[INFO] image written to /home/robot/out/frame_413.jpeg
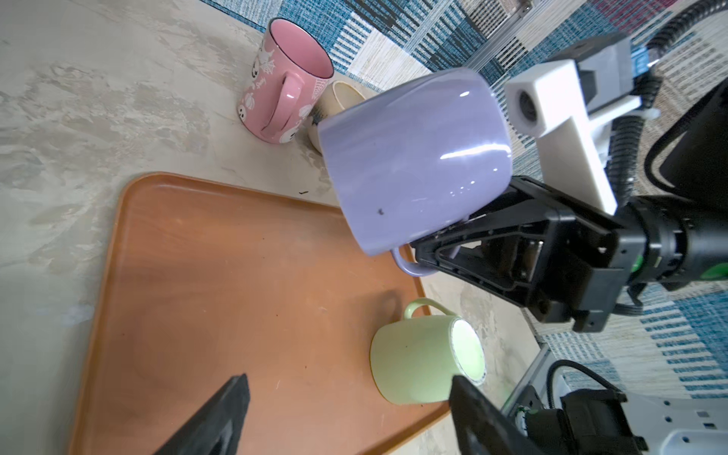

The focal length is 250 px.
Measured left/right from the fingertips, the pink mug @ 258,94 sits 10.6 centimeters left.
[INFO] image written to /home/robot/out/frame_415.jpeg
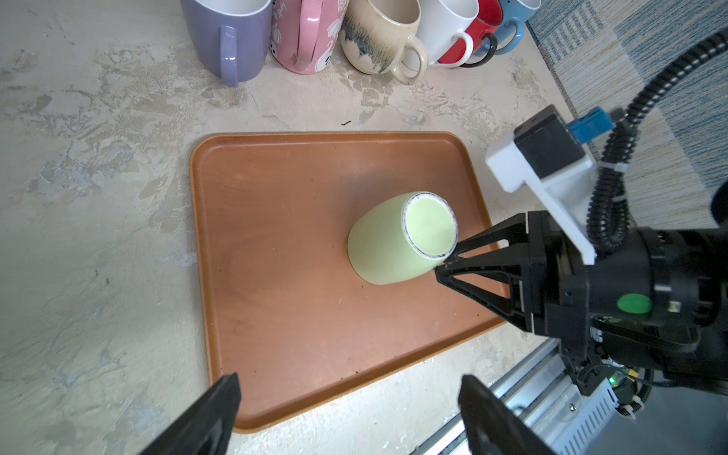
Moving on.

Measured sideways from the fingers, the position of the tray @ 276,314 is 7.1 centimeters left.
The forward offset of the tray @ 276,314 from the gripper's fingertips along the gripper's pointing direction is 12.8 centimeters.
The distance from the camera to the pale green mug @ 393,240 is 22.3 centimeters.
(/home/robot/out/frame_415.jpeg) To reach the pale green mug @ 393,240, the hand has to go right.
